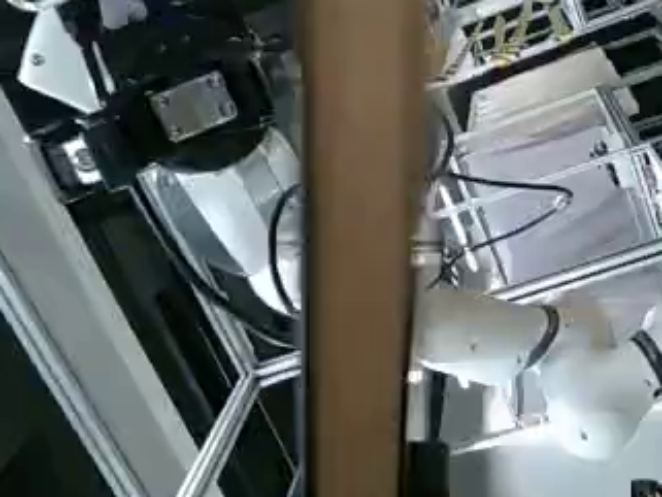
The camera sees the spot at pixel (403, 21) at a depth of 8.6 cm.
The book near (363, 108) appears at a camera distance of 8.9 cm.
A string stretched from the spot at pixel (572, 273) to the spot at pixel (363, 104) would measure 168.0 cm.
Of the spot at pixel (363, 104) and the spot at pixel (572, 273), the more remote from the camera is the spot at pixel (572, 273).
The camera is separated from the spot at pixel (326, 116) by 8.9 cm.
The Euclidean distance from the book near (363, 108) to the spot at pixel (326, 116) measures 0.4 cm.
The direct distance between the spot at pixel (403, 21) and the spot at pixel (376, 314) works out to 3.5 cm.
